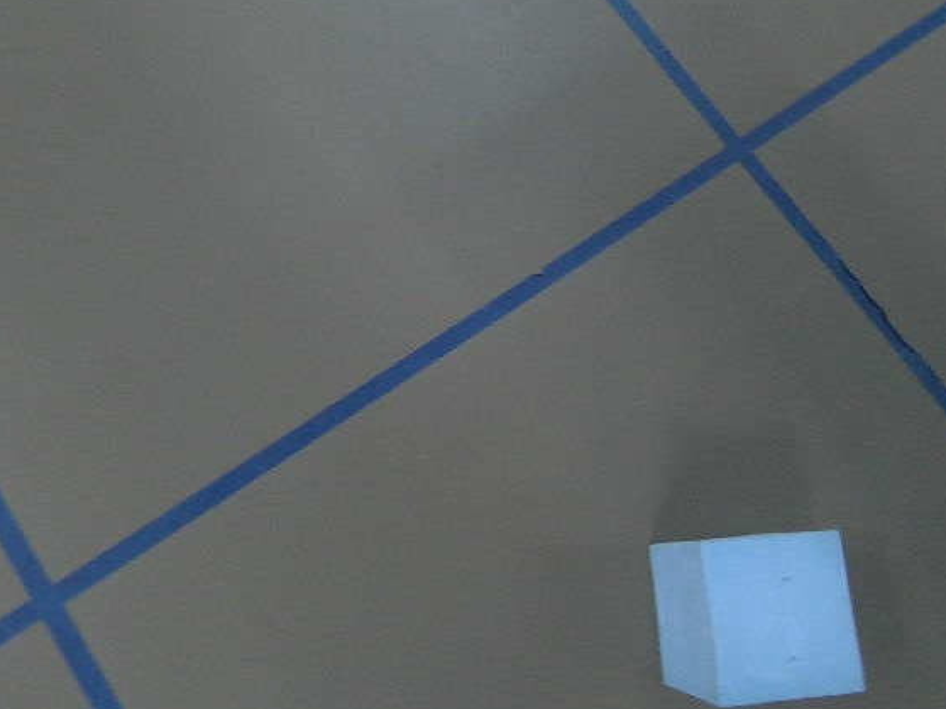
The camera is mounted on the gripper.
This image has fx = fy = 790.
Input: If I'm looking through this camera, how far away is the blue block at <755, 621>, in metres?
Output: 0.298
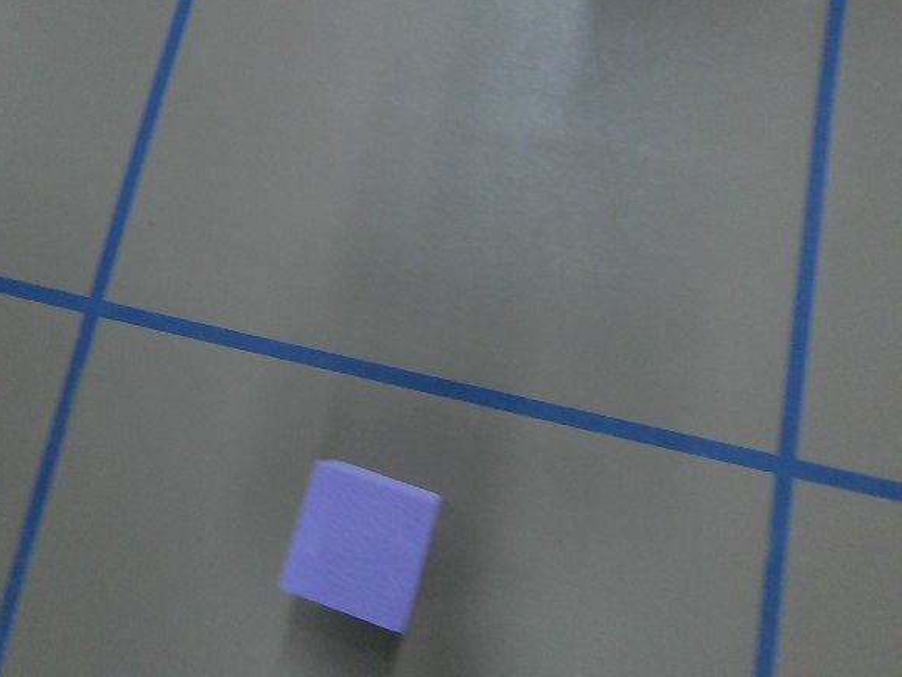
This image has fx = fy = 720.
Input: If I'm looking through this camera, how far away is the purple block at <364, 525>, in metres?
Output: 0.334
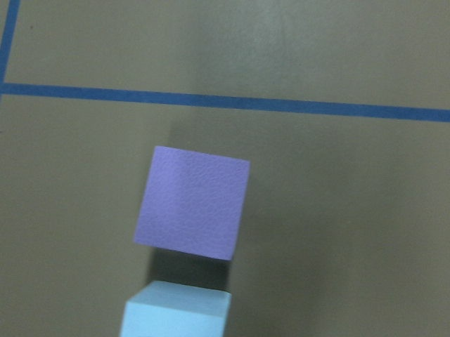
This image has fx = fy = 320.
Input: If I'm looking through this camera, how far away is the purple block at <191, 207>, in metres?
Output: 0.195
